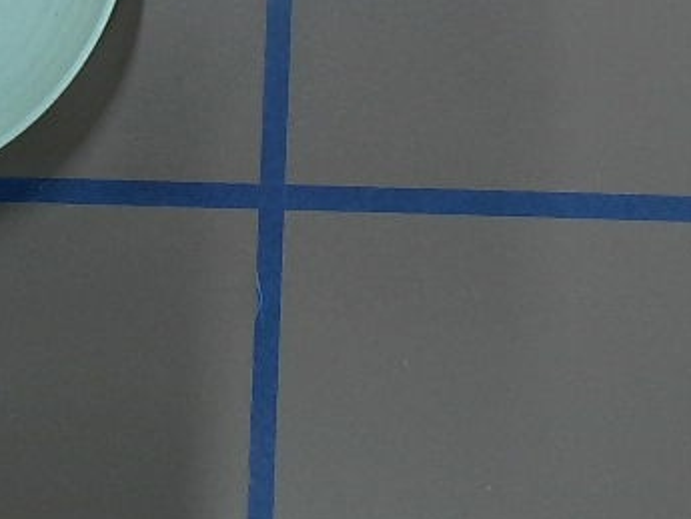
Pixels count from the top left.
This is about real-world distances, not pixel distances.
Next, the distance between the point at (93, 103) and the point at (505, 217). Answer: The distance from the point at (93, 103) to the point at (505, 217) is 6.8 inches.
Next, the distance between the point at (407, 135) and the point at (143, 91). Answer: The distance from the point at (407, 135) to the point at (143, 91) is 4.3 inches.
Next, the distance between the point at (409, 423) and the point at (531, 159). Answer: The distance from the point at (409, 423) to the point at (531, 159) is 4.6 inches.
Please verify whether the lens is less than 10 inches from the point at (143, 91). Answer: No
Check whether the distance from the camera to the point at (93, 103) exceeds 9 inches. Answer: Yes
Camera distance of the point at (407, 135)? Answer: The point at (407, 135) appears at a camera distance of 14.8 inches.
